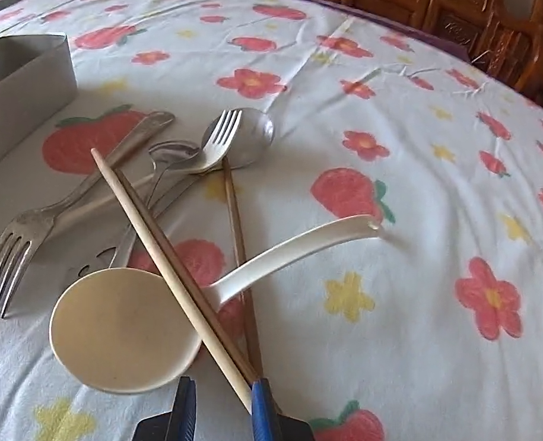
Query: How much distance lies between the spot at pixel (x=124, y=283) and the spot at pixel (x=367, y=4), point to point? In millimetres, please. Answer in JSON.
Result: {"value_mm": 1205}
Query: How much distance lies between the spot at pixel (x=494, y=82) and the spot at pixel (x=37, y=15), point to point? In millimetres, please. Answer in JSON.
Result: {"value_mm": 748}
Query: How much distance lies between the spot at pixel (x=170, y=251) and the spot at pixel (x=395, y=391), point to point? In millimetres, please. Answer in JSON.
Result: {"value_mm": 117}
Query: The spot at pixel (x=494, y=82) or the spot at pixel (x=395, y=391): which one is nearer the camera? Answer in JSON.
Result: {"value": "spot at pixel (x=395, y=391)"}
